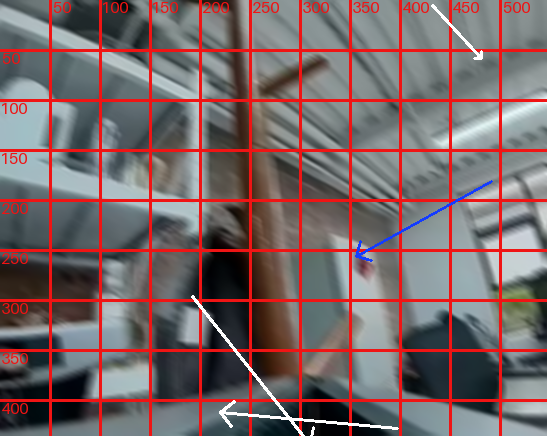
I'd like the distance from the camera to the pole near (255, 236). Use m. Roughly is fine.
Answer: about 0.2 m
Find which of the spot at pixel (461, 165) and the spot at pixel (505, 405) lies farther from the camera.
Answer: the spot at pixel (461, 165)
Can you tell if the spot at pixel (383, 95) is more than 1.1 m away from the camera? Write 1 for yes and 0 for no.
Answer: 1
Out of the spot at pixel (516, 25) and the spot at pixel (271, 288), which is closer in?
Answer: the spot at pixel (271, 288)
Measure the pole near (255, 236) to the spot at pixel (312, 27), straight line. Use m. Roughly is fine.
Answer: about 2.1 m
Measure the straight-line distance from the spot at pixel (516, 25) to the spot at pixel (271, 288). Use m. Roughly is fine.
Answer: about 2.9 m
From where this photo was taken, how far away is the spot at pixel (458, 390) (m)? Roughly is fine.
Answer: about 1.0 m
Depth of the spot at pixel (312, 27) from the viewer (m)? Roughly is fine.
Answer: about 1.8 m
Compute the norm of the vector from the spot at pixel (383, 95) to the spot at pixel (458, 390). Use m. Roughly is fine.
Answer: about 2.4 m
